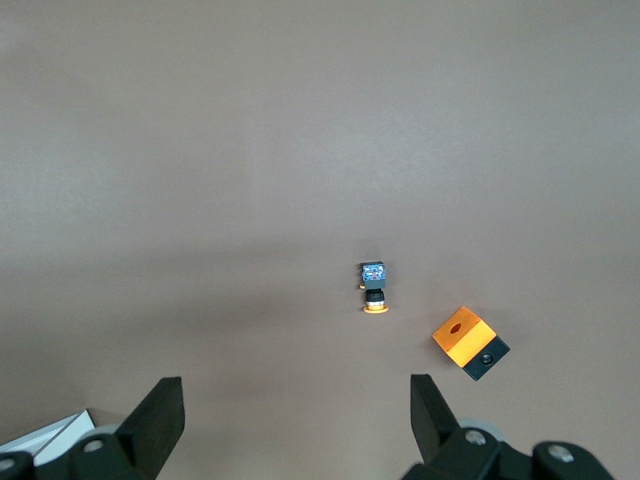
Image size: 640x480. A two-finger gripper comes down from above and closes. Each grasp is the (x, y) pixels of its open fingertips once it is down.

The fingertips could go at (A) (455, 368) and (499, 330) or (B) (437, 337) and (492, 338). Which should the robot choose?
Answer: A

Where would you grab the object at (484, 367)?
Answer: [[447, 360], [492, 323]]

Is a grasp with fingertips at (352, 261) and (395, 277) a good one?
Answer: Yes

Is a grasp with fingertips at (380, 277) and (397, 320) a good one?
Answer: No

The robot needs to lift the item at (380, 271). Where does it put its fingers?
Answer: [[355, 275], [389, 272]]

